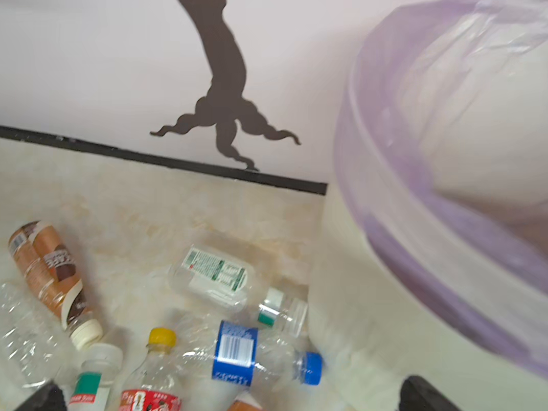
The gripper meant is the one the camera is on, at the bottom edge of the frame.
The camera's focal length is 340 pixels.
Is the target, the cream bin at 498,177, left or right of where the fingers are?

The answer is right.

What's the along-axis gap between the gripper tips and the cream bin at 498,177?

Estimated 25.6 centimeters.

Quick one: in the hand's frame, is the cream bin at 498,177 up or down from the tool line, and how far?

Move 4.9 centimeters down.

